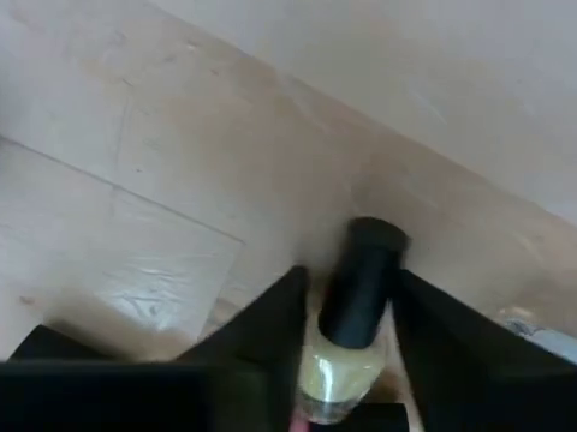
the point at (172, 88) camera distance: 9cm.
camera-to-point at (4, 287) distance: 12cm.
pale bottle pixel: (346, 324)
